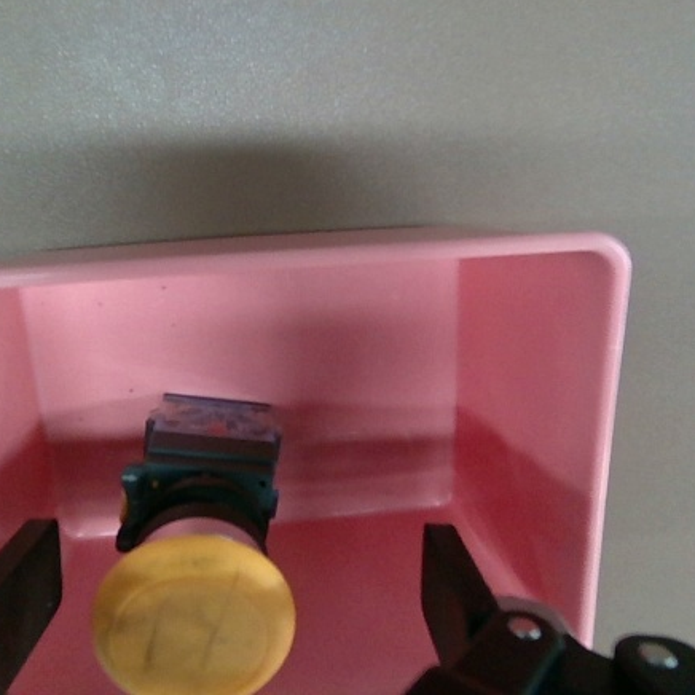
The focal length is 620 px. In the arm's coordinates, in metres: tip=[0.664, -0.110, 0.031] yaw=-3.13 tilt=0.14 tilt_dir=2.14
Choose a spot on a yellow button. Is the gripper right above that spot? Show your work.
Yellow button: at (193, 611)
Where the gripper would land: (247, 539)
Offset right in the image ~ -0.011 m
Offset up in the image ~ 0.017 m (measured parallel to the ground, though from here the point appears below the landing spot)
Image right, in the arm's axes = (cos(yaw), sin(yaw)) = (cos(-3.13), sin(-3.13)) = (-1.000, -0.012)
Image up, in the arm's axes = (-sin(yaw), cos(yaw)) = (0.012, -1.000)
Move = offset right * image right + offset up * image up = -0.011 * (-1.000, -0.012) + 0.017 * (0.012, -1.000) = (0.011, -0.017) m
Target = tip + move = (0.664, -0.110) + (0.011, -0.017) = (0.675, -0.127) m
Distance to move = sqrt(0.011**2 + (-0.017)**2) = 0.02025 m
Lined up (within 0.02 m)? 0.02025 >= 0.02, so no
